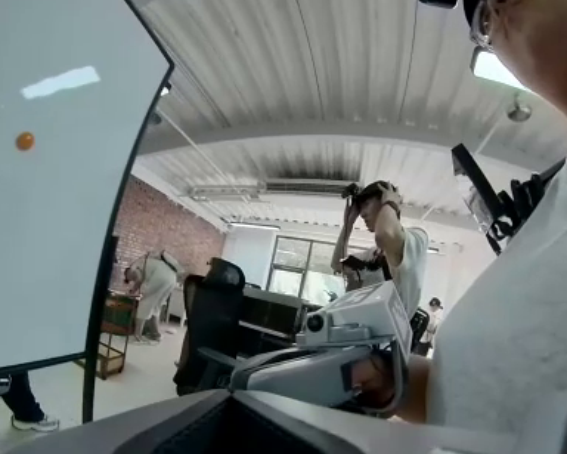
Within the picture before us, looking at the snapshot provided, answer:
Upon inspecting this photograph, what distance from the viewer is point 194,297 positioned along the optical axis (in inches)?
41.40

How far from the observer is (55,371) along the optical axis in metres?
1.069

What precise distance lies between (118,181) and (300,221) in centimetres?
479.8

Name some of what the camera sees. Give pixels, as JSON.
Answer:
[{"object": "orange magnet", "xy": [22, 139]}]

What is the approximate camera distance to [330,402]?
0.106m

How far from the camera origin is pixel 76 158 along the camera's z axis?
1.158 ft

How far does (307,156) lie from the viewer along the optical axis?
3.297 metres

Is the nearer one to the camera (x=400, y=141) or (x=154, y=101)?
(x=154, y=101)

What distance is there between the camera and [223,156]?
3.529 m

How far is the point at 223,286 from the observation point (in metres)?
1.251

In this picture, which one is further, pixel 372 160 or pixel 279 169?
pixel 279 169

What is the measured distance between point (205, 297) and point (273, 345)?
798 millimetres

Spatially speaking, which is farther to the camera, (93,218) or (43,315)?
(93,218)

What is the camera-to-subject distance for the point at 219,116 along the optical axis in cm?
269.8

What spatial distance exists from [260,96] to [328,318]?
103.77 inches

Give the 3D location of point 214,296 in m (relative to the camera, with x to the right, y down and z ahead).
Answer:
(-0.389, 0.395, 1.195)

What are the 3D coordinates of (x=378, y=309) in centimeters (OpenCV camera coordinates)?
(8.0, 6.3, 17.4)

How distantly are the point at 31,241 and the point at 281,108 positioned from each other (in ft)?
8.705
